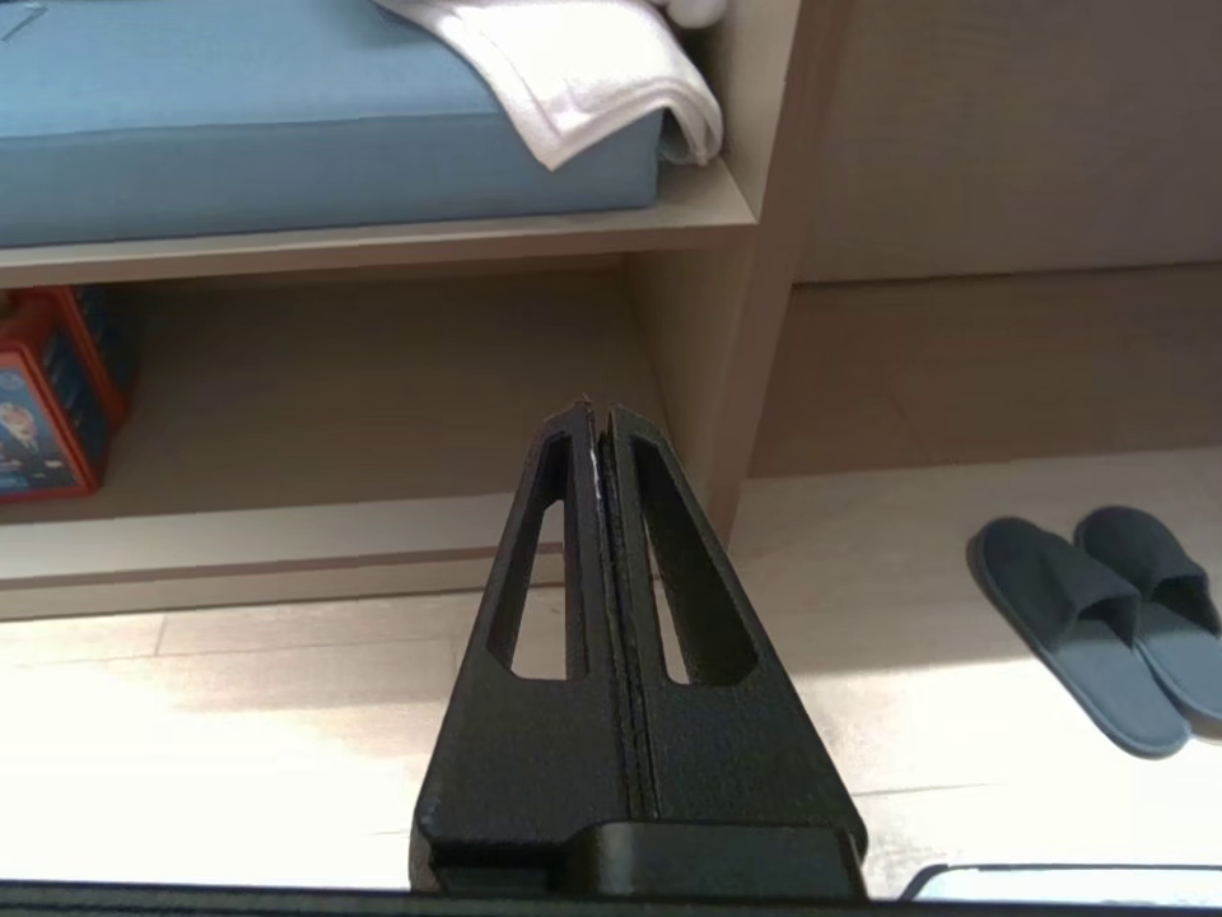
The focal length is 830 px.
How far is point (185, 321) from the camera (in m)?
1.11
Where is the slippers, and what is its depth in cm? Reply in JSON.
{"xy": [1114, 624], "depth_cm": 83.0}
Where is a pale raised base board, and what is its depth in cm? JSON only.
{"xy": [217, 527], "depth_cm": 87.3}
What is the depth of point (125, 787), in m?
0.75
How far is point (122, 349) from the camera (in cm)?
100.7
